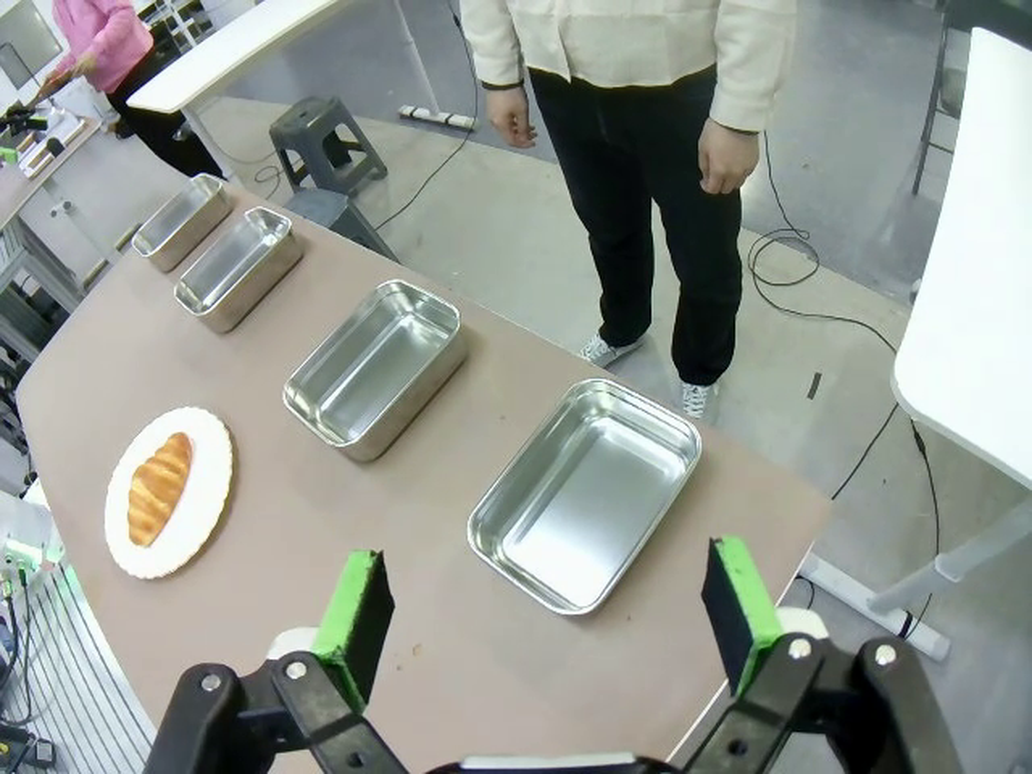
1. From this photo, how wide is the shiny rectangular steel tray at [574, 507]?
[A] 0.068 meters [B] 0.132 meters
B
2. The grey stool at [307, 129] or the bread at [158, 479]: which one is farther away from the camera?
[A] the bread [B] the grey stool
B
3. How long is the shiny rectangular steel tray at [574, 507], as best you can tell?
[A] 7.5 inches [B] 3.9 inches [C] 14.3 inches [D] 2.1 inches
A
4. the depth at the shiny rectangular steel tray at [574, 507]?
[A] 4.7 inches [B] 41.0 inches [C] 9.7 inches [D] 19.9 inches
D
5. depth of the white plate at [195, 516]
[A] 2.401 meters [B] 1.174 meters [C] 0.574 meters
C
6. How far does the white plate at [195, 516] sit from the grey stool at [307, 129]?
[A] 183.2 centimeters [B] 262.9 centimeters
A
